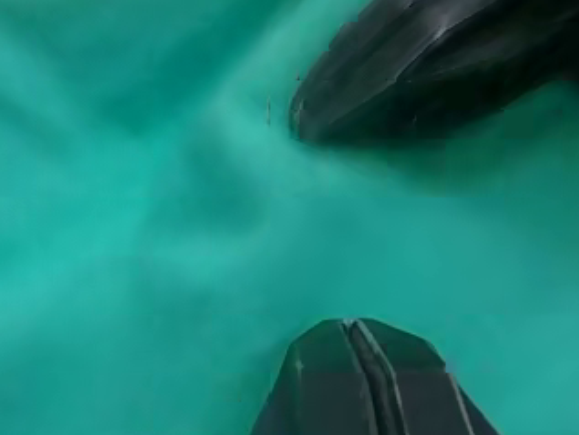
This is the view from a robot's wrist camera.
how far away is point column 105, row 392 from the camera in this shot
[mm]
89 millimetres

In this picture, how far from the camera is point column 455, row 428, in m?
0.067 metres

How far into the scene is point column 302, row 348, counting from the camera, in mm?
81 millimetres

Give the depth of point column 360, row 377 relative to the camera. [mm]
72 millimetres

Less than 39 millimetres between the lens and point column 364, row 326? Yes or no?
no

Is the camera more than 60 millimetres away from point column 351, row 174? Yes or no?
yes

